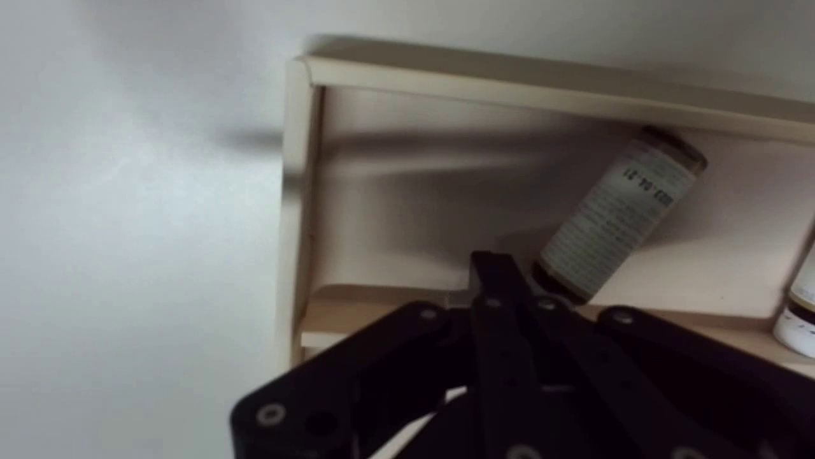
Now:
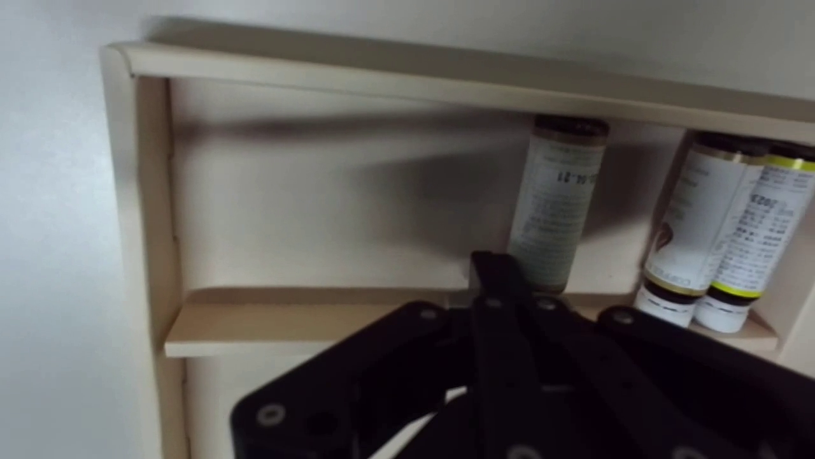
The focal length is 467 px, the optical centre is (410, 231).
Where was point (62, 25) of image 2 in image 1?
[239, 42]
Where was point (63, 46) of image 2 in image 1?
[237, 60]
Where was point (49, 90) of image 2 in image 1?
[221, 99]
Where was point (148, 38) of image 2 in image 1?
[309, 53]
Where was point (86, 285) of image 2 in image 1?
[227, 277]
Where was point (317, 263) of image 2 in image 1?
[435, 267]
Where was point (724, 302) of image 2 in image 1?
out of view
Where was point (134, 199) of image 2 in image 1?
[295, 197]
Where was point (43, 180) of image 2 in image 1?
[204, 179]
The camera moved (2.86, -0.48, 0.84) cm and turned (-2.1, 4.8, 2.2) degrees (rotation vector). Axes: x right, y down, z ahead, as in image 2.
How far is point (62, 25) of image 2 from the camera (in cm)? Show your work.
Match in image 1: (239, 42)
Lens distortion: small
With the camera's turn undone = (239, 42) rotated by (2.1, -4.8, -2.2) degrees = (182, 22)
Disparity in x = 182 - 62 = 120 px
Pixels from centre = 182 - 410 = -228 px
Depth = (focal length · move right - pixels from centre · move ahead) / disparity = (467 · 2.86 - (-228) · 0.84) / 120 = (1335.62 - (-191.52)) / 120 = 1527.14 / 120 = 12.7 cm
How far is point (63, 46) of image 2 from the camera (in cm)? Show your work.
Match in image 1: (237, 60)
Lens distortion: small
With the camera's turn undone = (237, 60) rotated by (2.1, -4.8, -2.2) degrees = (181, 42)
Disparity in x = 181 - 63 = 118 px
Pixels from centre = 181 - 410 = -229 px
Depth = (focal length · move right - pixels from centre · move ahead) / disparity = (467 · 2.86 - (-229) · 0.84) / 118 = (1335.62 - (-192.36)) / 118 = 1527.98 / 118 = 12.9 cm
